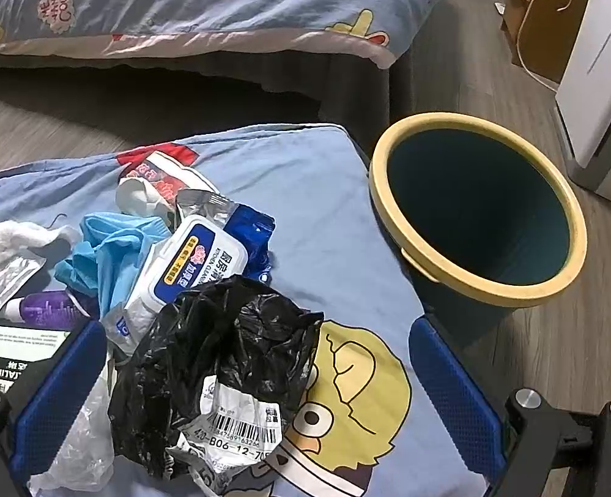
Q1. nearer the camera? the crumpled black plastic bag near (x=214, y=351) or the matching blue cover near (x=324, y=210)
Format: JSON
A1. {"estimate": "crumpled black plastic bag"}

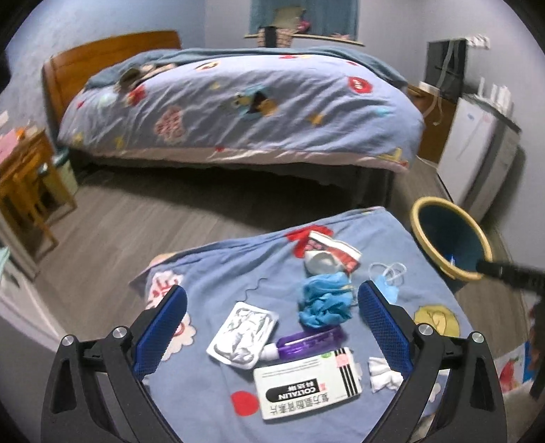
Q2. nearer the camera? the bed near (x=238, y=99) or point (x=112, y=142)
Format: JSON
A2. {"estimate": "bed near (x=238, y=99)"}

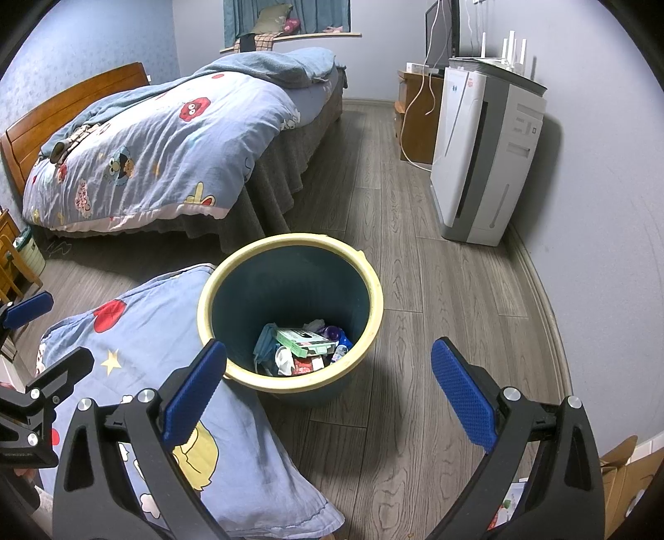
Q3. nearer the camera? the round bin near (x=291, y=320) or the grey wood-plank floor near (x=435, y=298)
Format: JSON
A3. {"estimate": "round bin"}

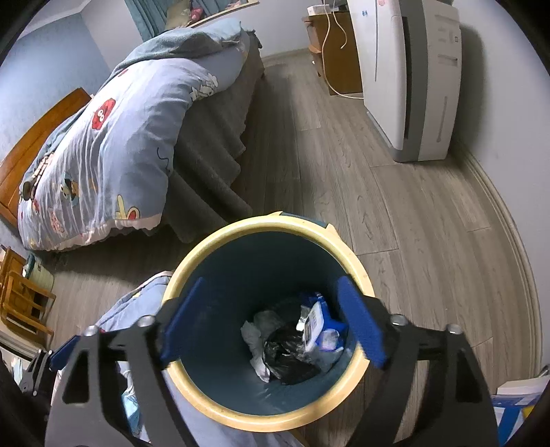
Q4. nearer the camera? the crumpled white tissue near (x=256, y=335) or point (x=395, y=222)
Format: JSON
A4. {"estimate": "crumpled white tissue near (x=256, y=335)"}

